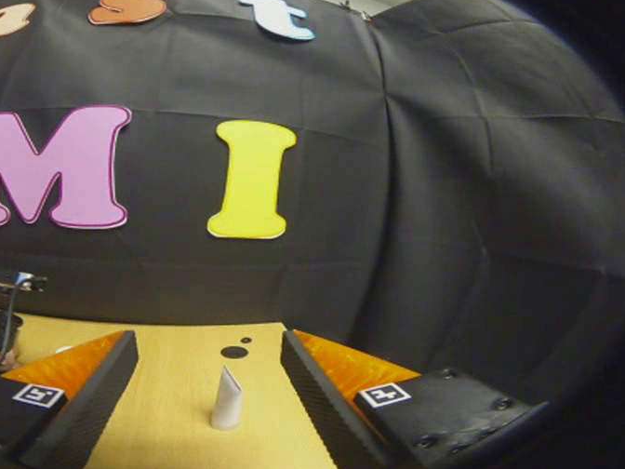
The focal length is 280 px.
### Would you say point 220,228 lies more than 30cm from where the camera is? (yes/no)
yes

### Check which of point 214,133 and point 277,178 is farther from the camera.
point 277,178

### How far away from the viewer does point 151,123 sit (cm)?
40.9cm

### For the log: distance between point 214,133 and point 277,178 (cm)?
16.1cm

